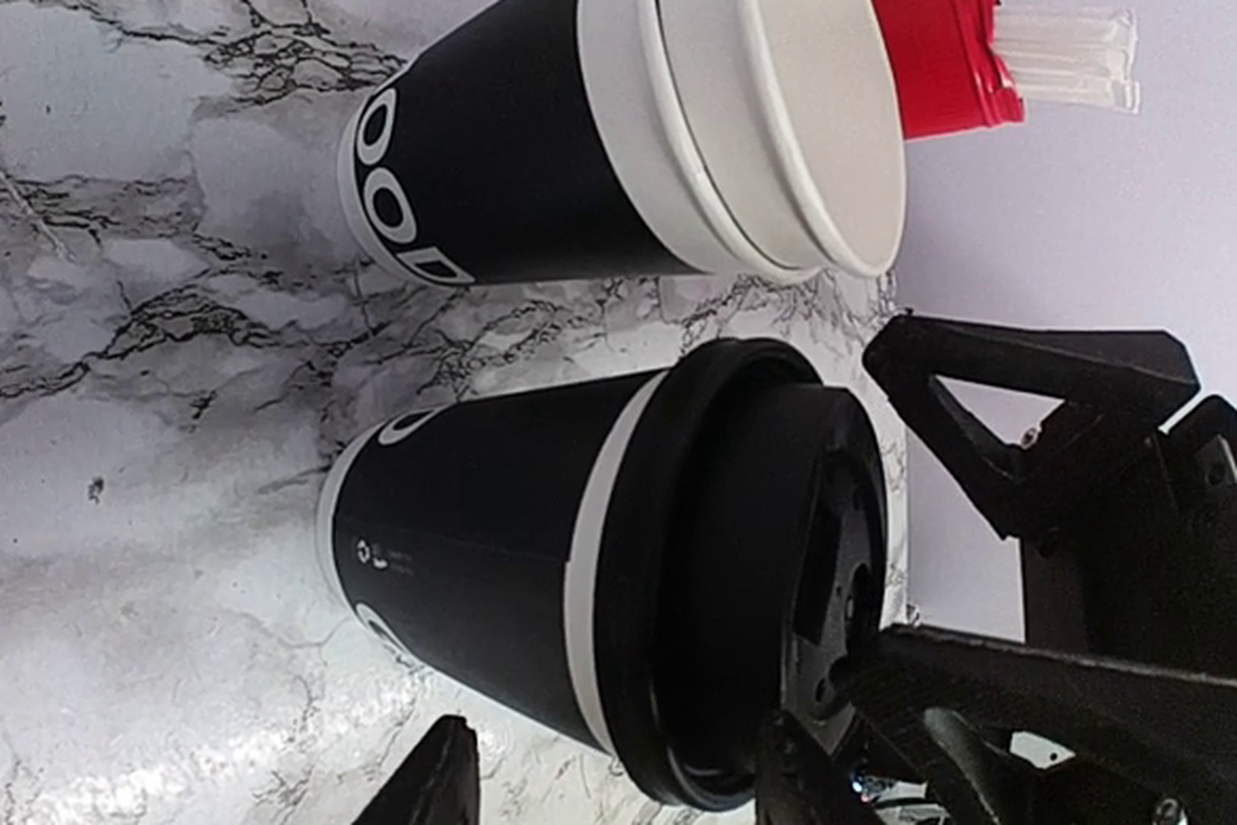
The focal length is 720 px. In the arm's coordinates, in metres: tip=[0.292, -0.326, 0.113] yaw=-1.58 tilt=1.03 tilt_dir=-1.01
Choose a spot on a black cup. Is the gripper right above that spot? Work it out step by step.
Black cup: pixel (635, 556)
Going straight down, the gripper lands at: (616, 747)
Error right in the image ≈ 0.003 m
Error up in the image ≈ 0.028 m
Image right, in the arm's axes = (cos(yaw), sin(yaw)) = (cos(-1.58), sin(-1.58)) = (-0.009, -1.000)
Image up, in the arm's axes = (-sin(yaw), cos(yaw)) = (1.000, -0.009)
Move = error right × image right + error up × image up = 0.003 × (-0.009, -1.000) + 0.028 × (1.000, -0.009) = (0.028, -0.003) m
Target = tip + move = (0.292, -0.326) + (0.028, -0.003) = (0.320, -0.329) m
Length of the move = √(0.028² + (-0.003)²) = 0.028 m
Lined up (within 0.02 m)? 0.028 ≥ 0.02, so no
